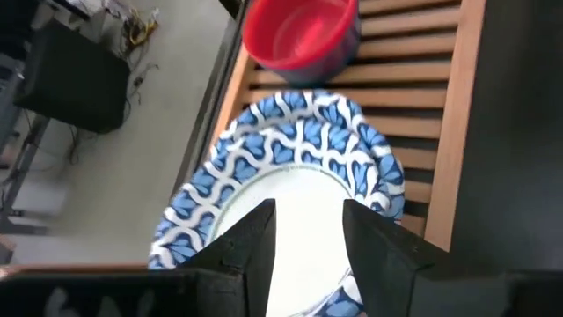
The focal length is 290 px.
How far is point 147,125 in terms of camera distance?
2014mm

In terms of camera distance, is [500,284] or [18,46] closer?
[500,284]

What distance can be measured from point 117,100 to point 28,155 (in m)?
0.97

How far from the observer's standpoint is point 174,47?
2138mm

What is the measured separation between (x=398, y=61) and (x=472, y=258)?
0.585 feet

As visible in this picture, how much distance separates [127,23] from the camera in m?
2.58

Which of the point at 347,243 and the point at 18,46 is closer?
the point at 347,243

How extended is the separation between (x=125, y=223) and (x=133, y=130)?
68.1 centimetres

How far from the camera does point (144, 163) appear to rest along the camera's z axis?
189.9 cm

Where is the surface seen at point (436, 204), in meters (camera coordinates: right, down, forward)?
(0.110, 0.031, 0.205)

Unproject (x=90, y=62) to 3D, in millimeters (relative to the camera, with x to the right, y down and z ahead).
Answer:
(-1428, -724, 2075)

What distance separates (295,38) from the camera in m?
0.32

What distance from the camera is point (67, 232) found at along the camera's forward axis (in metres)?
2.15

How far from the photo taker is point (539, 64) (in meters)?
0.21

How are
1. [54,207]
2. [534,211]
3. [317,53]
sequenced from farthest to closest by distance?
[54,207] > [317,53] > [534,211]

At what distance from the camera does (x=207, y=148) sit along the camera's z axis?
34.6 cm

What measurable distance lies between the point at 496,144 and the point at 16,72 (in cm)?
275.2

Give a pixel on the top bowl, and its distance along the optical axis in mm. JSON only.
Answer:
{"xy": [290, 190], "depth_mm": 254}

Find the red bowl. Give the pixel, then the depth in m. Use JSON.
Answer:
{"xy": [300, 33], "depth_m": 0.315}
